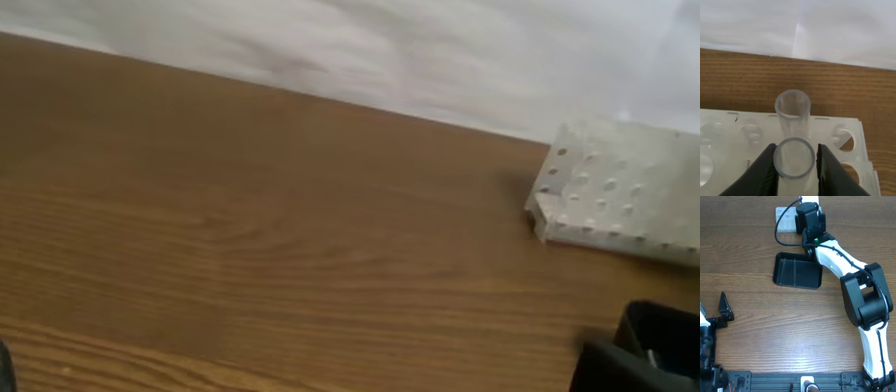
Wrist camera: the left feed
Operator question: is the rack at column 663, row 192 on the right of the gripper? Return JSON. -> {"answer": true}
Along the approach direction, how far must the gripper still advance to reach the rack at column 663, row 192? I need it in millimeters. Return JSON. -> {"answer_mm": 330}
